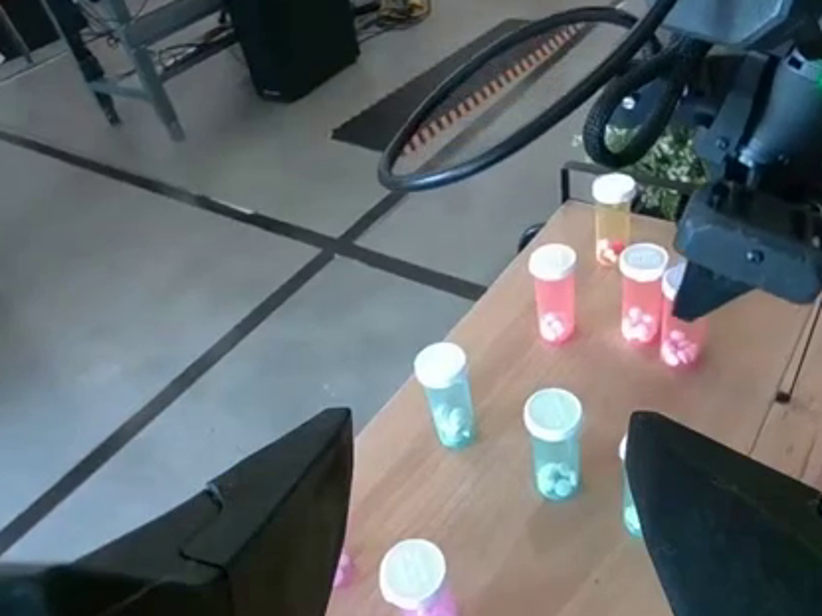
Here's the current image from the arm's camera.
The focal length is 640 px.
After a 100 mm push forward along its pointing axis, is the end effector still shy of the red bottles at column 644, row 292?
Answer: Yes.
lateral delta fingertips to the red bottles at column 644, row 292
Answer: Maybe 10.9 cm right.
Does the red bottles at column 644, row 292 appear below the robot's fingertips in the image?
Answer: No.
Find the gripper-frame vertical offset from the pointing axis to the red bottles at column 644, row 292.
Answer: You'd move 5.4 cm down.
